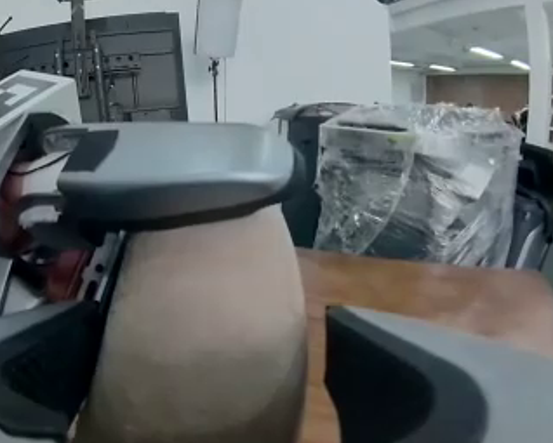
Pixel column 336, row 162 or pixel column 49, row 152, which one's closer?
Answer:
Pixel column 49, row 152, I think.
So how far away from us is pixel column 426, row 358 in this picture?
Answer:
Its depth is about 4.4 cm.
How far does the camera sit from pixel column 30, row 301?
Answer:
That's 8.4 cm.
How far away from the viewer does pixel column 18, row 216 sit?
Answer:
Close to 8.4 cm.
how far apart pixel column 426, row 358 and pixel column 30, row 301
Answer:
Straight line: 13.9 cm.
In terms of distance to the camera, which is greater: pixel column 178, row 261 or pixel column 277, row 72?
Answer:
My answer is pixel column 277, row 72.
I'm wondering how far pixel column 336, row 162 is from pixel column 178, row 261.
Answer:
I'd say 82.0 cm.
